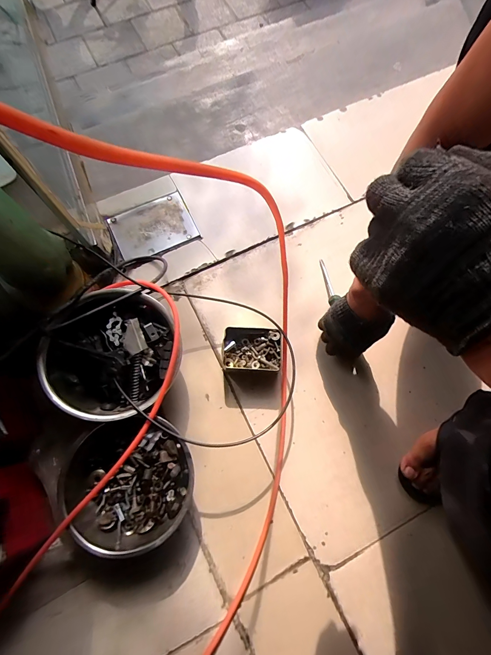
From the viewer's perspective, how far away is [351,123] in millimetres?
820

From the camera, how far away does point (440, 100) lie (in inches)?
12.87

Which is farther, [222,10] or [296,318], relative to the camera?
[222,10]

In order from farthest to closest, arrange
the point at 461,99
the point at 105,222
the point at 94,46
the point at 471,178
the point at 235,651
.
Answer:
the point at 94,46, the point at 105,222, the point at 235,651, the point at 461,99, the point at 471,178

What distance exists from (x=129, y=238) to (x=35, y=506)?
525 mm

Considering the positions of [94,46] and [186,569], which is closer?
[186,569]

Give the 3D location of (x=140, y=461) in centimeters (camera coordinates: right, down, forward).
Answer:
(-17.6, 22.5, 52.2)

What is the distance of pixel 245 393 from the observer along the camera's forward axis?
1.988 ft

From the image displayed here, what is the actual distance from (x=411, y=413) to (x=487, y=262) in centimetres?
50.2

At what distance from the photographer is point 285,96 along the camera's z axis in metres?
0.858

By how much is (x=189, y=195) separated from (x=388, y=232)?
651 millimetres

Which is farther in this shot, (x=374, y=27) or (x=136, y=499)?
(x=374, y=27)

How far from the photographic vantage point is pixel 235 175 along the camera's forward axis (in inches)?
9.96

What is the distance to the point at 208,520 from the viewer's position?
546 millimetres

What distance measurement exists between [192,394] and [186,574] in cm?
29.4

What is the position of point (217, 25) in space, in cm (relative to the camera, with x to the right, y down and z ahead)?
(-13.9, -149.9, 154.7)

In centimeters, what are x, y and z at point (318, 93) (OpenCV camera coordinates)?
(20.1, -64.5, 85.6)

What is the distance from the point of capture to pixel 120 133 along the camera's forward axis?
0.829 meters

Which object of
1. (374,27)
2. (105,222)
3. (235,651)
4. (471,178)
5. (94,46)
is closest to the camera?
(471,178)

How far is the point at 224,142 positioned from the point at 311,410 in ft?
2.260

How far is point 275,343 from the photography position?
58.5 cm

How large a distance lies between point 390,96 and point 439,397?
30.33 inches

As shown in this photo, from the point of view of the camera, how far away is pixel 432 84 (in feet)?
2.719
